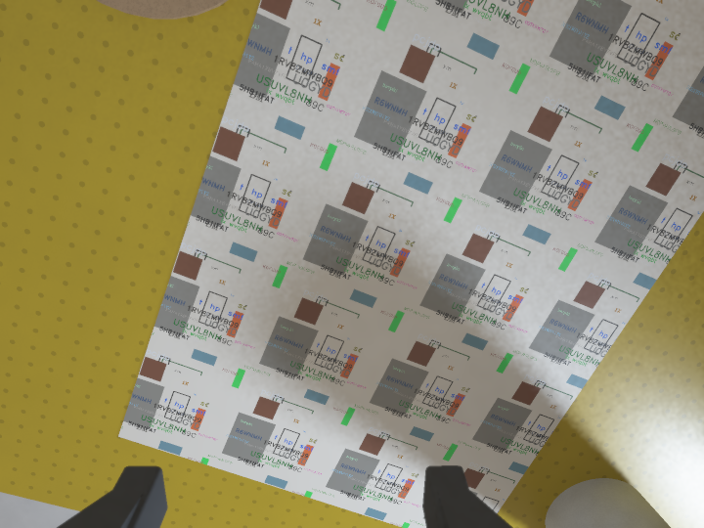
### If the end effector should aim straight at point <312, 28>, what in-plane move is needed?
Right: 0.1 centimetres / up: 11.0 centimetres.

### How far is the sheet of paper at <421, 239> from where the picture was taken?
Approx. 22.9 centimetres.

### To grab the sheet of paper at <421, 239>, do I steer left or right?
Right.

